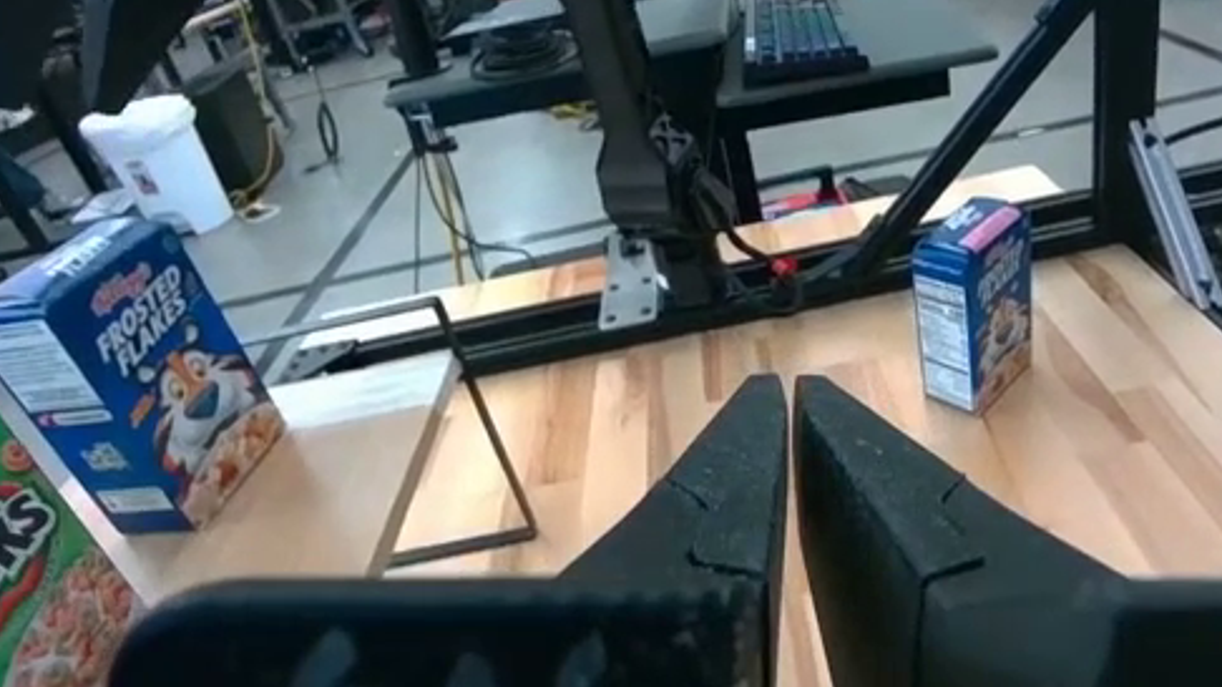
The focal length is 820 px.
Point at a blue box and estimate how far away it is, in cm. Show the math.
Pixel: (99, 333)
Edges: (47, 257), (233, 492)
Apparent size = sqrt((233 - 47)^2 + (492 - 257)^2) = 300 px
Physical size ≈ 12.7 cm
Distance = focal length * physical size / apparent size = 820 * 12.7 / 300 = 34.7 cm
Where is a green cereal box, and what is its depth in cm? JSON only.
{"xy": [21, 602], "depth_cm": 26.1}
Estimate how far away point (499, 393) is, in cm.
66.8
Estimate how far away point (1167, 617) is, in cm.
3.5
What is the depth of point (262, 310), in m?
2.92
